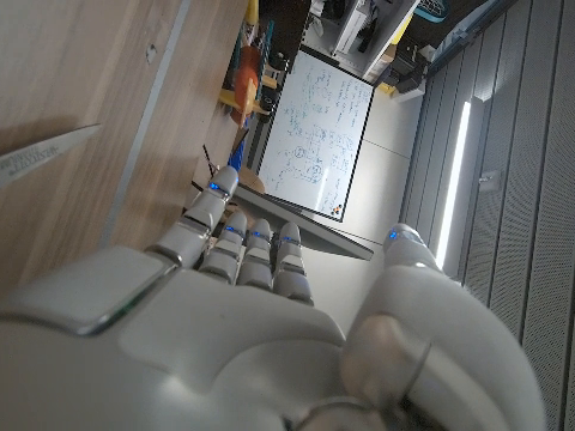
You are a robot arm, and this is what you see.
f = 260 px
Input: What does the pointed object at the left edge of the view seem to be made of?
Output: It seems to be made of metal.
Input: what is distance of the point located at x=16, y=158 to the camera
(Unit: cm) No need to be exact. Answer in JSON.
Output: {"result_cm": 14}
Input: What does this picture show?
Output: A silvery robotic hand with blue marks on its fingertips reaches out beside a wooden surface, with a whiteboard covered in writing and a bright strip light in the background, all seen at a tilted angle.
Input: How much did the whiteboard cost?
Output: The photo doesn't show the whiteboard's price, so I can't tell.
